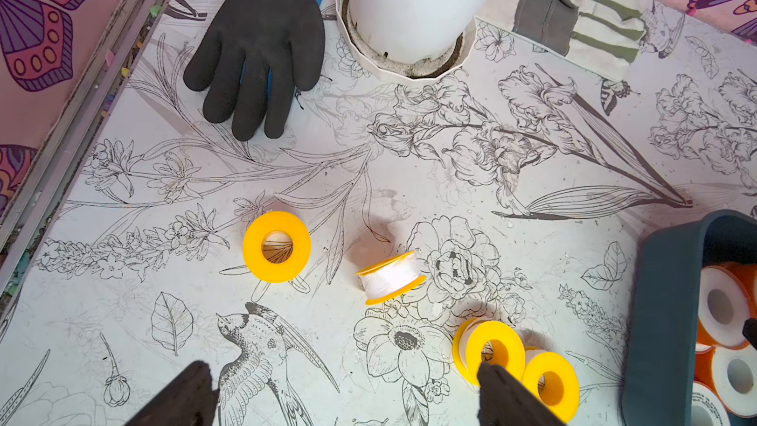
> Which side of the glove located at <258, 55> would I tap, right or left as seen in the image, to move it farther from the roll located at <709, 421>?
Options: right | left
right
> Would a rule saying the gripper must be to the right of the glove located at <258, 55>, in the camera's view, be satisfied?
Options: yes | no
yes
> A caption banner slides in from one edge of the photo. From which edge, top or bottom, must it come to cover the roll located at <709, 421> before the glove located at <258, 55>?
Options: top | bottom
bottom
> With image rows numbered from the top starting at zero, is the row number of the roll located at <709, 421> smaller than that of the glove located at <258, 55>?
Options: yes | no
no
